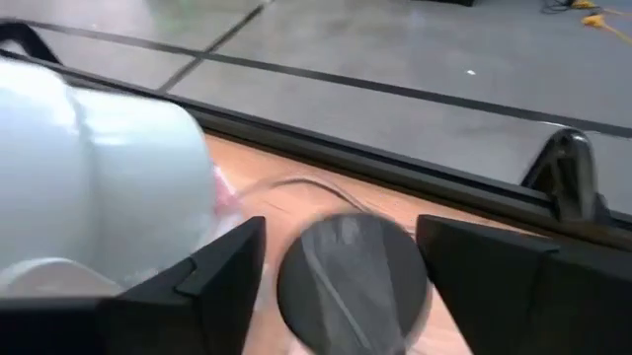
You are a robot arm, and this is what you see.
What's the camera depth reading for the dark round cap near [353, 281]? Answer in a sentence.
=> The dark round cap near [353, 281] sits about 93 millimeters away.
depth check: pixel [113, 226] vs pixel [277, 35], which is farther
Tell me briefly.
=> Looks like pixel [277, 35].
what depth is pixel [56, 67] at
Tell me briefly.
=> Somewhere near 382 millimeters.
Pixel [553, 166] is how far from the camera? Answer in a sentence.
=> Pixel [553, 166] sits about 218 millimeters away.
Pixel [487, 236] vs pixel [534, 191]: is the first one farther from the camera?
=> nope
i need the depth for pixel [530, 122]
Tell me briefly.
=> Estimated at 1467 millimeters.
What distance separates pixel [487, 236] from the dark round cap near [353, 281]? Tell me briefly.
=> Around 38 millimeters, point to point.
